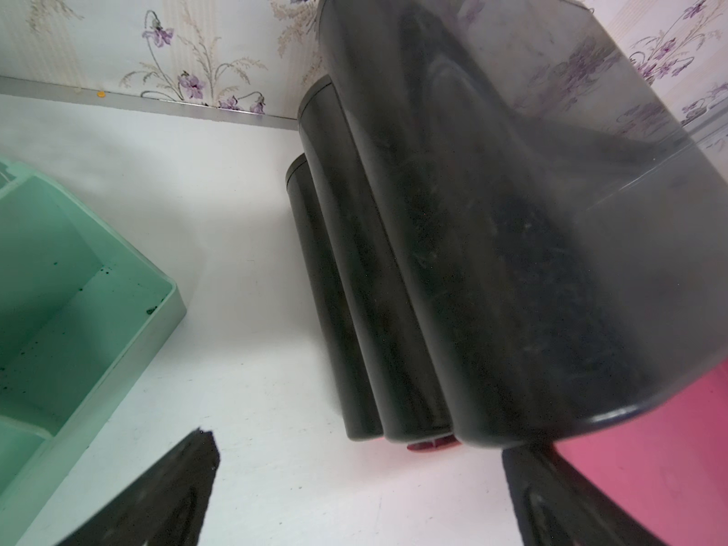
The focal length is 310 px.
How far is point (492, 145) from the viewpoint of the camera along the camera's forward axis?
4.10 inches

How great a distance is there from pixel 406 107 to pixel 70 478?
242mm

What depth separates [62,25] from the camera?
0.233m

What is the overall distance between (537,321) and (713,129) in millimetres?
736

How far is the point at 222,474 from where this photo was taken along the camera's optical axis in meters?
0.187

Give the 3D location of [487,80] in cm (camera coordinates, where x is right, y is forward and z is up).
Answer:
(4.8, 11.9, 7.1)

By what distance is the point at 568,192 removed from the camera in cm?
10.2

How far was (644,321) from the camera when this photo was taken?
3.46 inches

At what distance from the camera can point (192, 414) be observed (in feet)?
0.635

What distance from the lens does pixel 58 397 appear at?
174mm

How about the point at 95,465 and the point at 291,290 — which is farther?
the point at 291,290

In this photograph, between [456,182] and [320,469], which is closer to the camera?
[456,182]

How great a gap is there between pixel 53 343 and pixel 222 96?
246 mm

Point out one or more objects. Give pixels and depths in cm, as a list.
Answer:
- cabinet (498, 237): 9.3 cm

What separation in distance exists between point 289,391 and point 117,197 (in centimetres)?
18.8

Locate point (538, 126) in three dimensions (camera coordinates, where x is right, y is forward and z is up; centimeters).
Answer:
(6.6, 11.6, 5.2)

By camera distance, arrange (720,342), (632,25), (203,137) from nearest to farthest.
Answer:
1. (720,342)
2. (203,137)
3. (632,25)

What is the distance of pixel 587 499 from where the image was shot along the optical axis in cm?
6.6
